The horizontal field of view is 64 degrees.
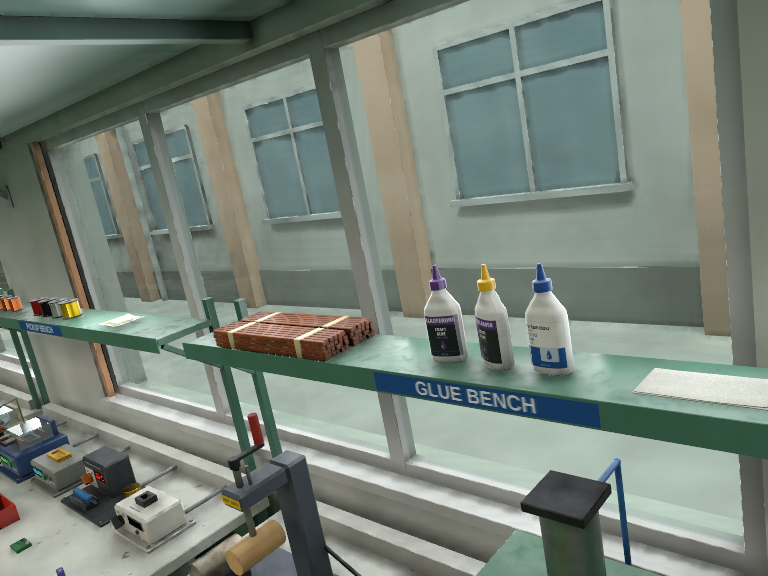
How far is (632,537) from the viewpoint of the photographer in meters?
1.205

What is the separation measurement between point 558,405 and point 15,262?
290.1 centimetres

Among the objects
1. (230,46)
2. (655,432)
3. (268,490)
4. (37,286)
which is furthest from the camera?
(37,286)

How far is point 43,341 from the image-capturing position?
301.9cm

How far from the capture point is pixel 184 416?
90.42 inches

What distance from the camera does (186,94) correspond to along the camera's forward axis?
68.69 inches

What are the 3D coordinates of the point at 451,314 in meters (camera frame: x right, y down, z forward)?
(0.116, 0.046, 1.064)

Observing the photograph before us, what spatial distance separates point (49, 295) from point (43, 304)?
0.479m

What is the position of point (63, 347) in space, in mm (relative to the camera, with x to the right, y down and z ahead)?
(-1482, 275, 2857)

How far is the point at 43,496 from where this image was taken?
2.214m

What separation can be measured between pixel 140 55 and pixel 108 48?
14.2 centimetres

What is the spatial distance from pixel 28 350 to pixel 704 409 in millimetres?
3107

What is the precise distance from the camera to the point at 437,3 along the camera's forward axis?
1147 millimetres

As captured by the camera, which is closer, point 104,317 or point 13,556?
point 13,556

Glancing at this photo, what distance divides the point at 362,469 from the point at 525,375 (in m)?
0.826

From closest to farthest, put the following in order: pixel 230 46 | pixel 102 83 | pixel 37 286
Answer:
pixel 230 46, pixel 102 83, pixel 37 286

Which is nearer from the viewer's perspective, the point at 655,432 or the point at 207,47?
the point at 655,432

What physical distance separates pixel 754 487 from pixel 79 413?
2.734 meters

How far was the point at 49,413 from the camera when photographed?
300.8cm

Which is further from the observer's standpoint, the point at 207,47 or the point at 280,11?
the point at 207,47

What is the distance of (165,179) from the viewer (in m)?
1.966

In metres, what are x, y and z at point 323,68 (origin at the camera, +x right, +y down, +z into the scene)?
(-0.135, -0.489, 1.377)

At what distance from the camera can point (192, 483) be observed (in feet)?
6.887
